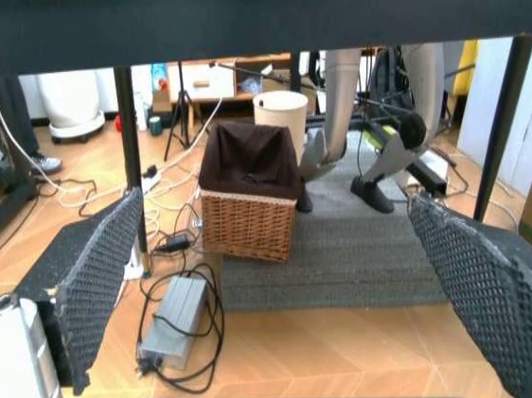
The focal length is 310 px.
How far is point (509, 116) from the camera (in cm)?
95.0
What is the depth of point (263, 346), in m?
0.951
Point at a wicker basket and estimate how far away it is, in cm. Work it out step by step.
Position in the image: (242, 225)
Endpoints: (203, 220), (291, 231)
Apparent span = sqrt((291 - 203)**2 + (231 - 220)**2) = 89 px
Real span ~ 29.2 cm
Depth = focal length * real span / apparent span = 310 * 29.2 / 89 = 101.7 cm
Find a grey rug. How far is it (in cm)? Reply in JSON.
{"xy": [356, 256], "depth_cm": 105.8}
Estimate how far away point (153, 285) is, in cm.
116.3
